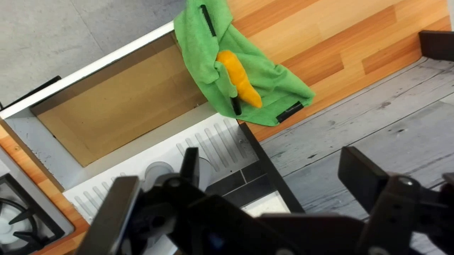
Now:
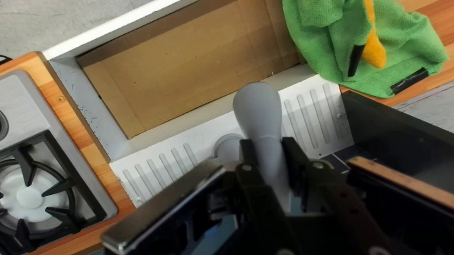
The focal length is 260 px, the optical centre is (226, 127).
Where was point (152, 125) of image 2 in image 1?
[102, 154]
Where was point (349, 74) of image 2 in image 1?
[236, 113]
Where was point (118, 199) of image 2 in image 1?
[73, 219]
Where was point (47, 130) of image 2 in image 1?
[8, 173]
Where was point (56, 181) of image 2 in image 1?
[19, 212]
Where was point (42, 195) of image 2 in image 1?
[9, 223]
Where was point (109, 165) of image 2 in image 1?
[62, 194]
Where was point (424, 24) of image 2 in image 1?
[285, 75]
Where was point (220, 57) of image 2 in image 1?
[150, 96]
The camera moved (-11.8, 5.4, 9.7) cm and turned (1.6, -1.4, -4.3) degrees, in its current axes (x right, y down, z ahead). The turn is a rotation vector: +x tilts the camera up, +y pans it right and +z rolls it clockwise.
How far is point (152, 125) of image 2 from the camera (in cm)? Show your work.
Match in image 1: (102, 154)
Lens distortion: small
Corrected for the turn = (102, 154) rotated by (-1.6, 1.4, 4.3) degrees = (107, 152)
Disparity in x = 107 − 152 = -45 px
Pixels from centre = 107 − 226 = -119 px
Depth = (focal length × move right − pixels from centre × move ahead) ÷ disparity = (260 × (-11.8) − (-119) × 9.7) ÷ (-45) = (-3068 − (-1154.3)) ÷ (-45) = -1913.7 ÷ (-45) = 42.5 cm
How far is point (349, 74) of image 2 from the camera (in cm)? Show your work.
Match in image 1: (236, 113)
Lens distortion: small
Corrected for the turn = (236, 113) rotated by (-1.6, 1.4, 4.3) degrees = (243, 121)
Disparity in x = 243 − 349 = -106 px
Pixels from centre = 243 − 226 = 17 px
Depth = (focal length × move right − pixels from centre × move ahead) ÷ disparity = (260 × (-11.8) − 17 × 9.7) ÷ (-106) = (-3068 − 164.9) ÷ (-106) = -3232.9 ÷ (-106) = 30.5 cm
